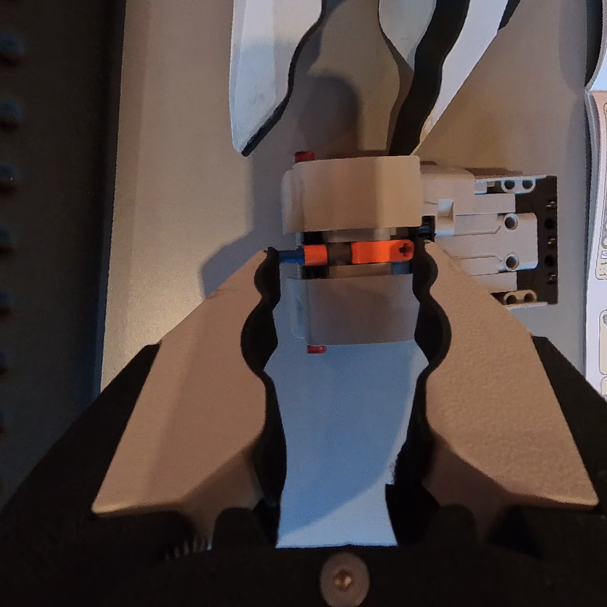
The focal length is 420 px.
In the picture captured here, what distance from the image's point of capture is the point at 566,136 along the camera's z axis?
20.0 centimetres

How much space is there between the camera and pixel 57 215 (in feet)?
0.537

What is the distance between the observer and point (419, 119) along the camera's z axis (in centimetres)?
16.1

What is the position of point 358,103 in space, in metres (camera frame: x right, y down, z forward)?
(0.027, -0.092, 0.188)

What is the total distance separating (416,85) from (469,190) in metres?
0.048

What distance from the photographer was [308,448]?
206 millimetres

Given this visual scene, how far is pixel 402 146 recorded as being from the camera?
17.2 centimetres

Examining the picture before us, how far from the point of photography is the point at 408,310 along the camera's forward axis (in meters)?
0.148

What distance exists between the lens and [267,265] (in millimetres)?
124

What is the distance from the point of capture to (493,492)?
62 millimetres

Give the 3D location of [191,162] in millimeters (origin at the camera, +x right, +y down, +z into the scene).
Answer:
(-46, -61, 185)

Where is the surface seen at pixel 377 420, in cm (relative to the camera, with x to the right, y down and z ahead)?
(3.9, 5.7, 20.8)

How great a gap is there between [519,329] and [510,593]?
57 millimetres

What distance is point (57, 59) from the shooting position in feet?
0.513
